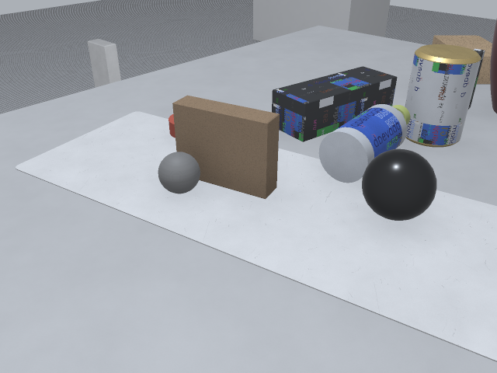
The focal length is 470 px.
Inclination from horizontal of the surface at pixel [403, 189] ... 67 degrees
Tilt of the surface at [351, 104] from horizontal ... 90 degrees
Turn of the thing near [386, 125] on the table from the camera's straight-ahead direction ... 38 degrees
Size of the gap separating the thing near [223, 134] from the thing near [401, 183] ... 8.7 centimetres
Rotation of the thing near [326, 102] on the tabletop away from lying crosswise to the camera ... 37 degrees
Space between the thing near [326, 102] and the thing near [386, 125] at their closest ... 4.5 centimetres
